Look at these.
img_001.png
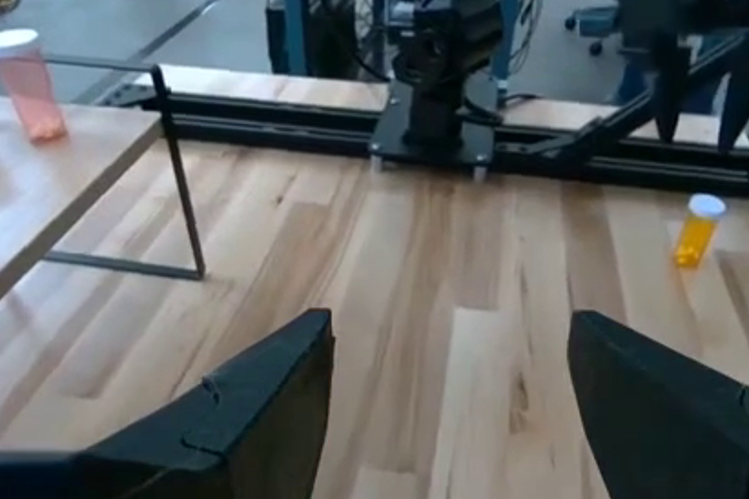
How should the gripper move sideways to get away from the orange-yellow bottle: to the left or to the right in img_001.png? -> Left.
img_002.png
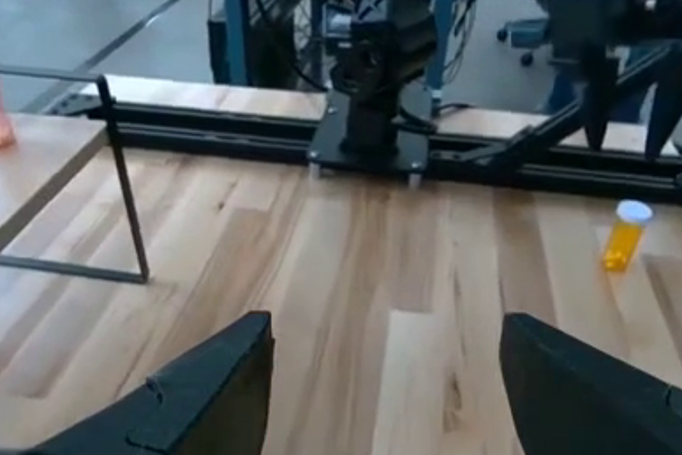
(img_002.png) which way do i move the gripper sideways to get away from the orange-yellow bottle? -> Left.
